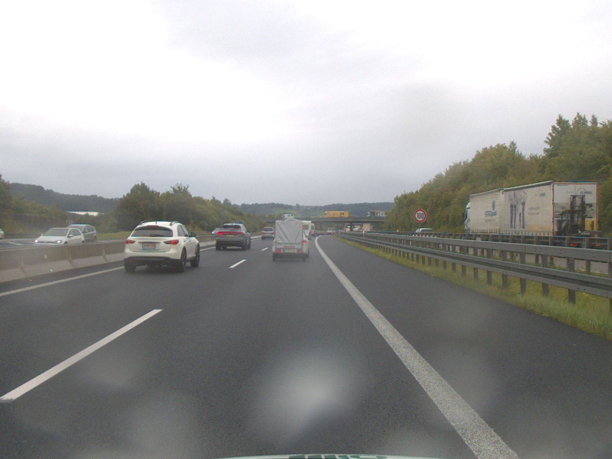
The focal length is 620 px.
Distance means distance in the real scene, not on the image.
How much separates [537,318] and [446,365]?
4.48 metres

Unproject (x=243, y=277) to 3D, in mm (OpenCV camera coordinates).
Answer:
(-1913, 1386, 18814)

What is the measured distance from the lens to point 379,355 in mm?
7432

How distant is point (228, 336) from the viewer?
8667mm

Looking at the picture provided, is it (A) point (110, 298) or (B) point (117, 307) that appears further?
(A) point (110, 298)

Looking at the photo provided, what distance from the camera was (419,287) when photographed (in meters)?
16.1

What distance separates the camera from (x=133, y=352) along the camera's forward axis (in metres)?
7.47

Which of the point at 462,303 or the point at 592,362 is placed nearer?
the point at 592,362

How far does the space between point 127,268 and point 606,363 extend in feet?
50.8

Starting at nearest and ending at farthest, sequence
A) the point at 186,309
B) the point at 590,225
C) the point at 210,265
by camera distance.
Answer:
the point at 186,309, the point at 210,265, the point at 590,225

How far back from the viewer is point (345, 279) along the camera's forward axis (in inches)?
732

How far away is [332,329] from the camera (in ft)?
30.8

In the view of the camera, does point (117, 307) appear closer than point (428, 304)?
Yes

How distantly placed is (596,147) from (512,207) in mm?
16571

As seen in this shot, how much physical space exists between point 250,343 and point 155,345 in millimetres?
1235

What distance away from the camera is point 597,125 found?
5096 centimetres

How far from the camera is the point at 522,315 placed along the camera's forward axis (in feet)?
36.1

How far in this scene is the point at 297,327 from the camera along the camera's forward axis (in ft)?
31.3

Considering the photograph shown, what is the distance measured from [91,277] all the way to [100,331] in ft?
32.6

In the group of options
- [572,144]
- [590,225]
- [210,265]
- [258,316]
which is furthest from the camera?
[572,144]

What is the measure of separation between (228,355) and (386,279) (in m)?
11.7

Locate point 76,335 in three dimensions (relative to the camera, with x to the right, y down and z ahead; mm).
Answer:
(-3159, 1389, 8512)

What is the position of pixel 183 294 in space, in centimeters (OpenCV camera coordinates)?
(-279, 141, 1406)
